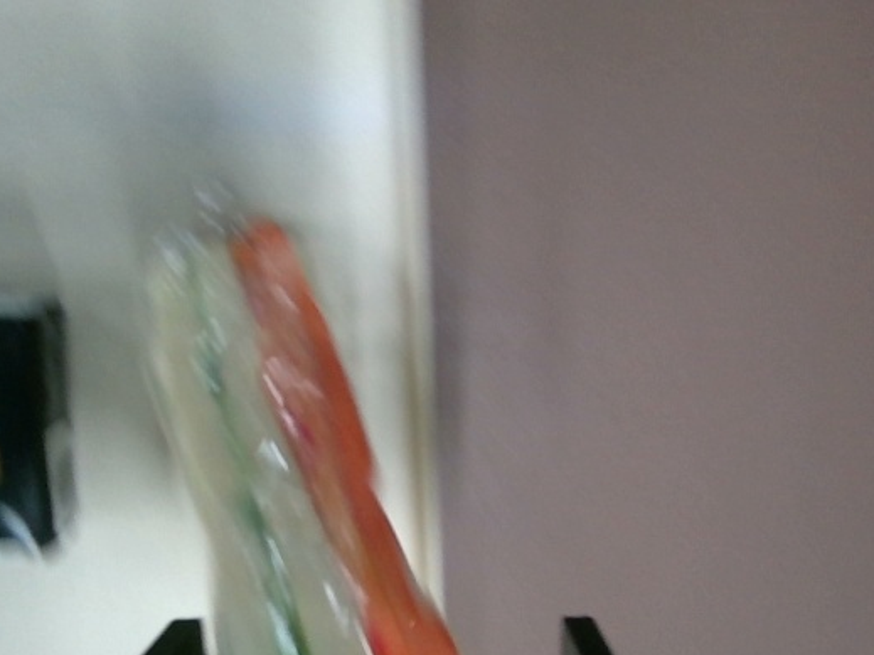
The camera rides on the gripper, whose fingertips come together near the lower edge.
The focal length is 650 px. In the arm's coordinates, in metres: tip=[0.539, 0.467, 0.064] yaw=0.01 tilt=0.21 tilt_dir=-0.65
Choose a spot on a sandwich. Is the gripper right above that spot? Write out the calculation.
Sandwich: at (314, 556)
Where the gripper would land: (385, 605)
Gap right in the image ≈ -0.017 m
Gap up in the image ≈ 0.013 m
Image right, in the arm's axes = (cos(yaw), sin(yaw)) = (cos(0.01), sin(0.01)) = (1.000, 0.010)
Image up, in the arm's axes = (-sin(yaw), cos(yaw)) = (-0.010, 1.000)
Move = gap right · image right + gap up · image up = -0.017 · (1.000, 0.010) + 0.013 · (-0.010, 1.000) = (-0.017, 0.013) m
Goal = tip + move = (0.539, 0.467) + (-0.017, 0.013) = (0.522, 0.480) m
Length of the move = √((-0.017)² + 0.013²) = 0.021 m
Lined up (within 0.02 m)? 0.021 ≥ 0.02, so no
